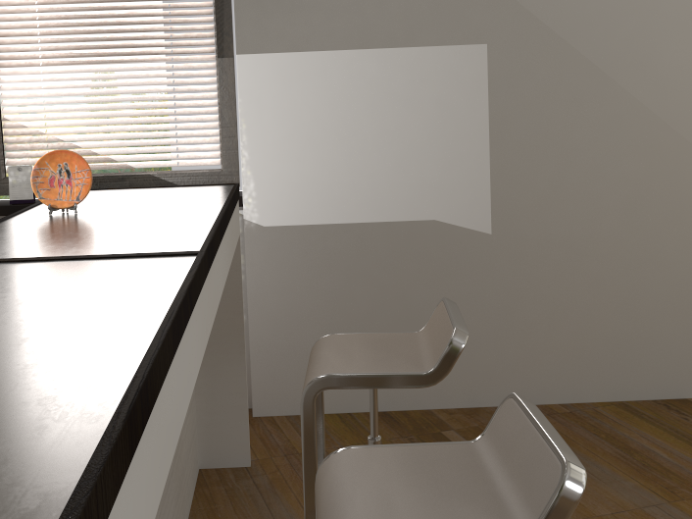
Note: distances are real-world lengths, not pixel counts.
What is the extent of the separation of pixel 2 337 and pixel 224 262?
4.10 feet

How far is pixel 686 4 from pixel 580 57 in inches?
20.0

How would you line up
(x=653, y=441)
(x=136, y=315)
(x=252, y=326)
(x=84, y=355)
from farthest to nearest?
(x=252, y=326) > (x=653, y=441) > (x=136, y=315) > (x=84, y=355)

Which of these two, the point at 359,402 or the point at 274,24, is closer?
the point at 274,24

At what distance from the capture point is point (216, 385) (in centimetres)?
343

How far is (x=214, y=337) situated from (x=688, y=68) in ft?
7.78

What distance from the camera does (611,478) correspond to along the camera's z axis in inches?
132

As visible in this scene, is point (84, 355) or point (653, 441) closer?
point (84, 355)

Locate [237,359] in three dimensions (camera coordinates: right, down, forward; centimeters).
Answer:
(-43, 39, 341)

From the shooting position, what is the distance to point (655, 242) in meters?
4.01

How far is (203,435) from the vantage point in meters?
3.46

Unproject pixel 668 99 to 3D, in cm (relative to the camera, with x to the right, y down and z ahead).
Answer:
(143, -71, 389)

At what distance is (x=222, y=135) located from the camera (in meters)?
4.04

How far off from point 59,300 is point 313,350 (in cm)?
121

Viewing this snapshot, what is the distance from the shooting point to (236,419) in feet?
11.3

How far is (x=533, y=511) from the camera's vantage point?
4.86 feet

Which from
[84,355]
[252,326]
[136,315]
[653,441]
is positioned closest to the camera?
[84,355]

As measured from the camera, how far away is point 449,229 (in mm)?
3929

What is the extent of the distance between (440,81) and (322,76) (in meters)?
0.52

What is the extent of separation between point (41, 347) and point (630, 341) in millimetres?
3382

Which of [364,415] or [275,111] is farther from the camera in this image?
[364,415]

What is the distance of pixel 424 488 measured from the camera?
5.34ft

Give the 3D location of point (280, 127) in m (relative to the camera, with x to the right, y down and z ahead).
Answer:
(-0.29, -0.58, 3.79)
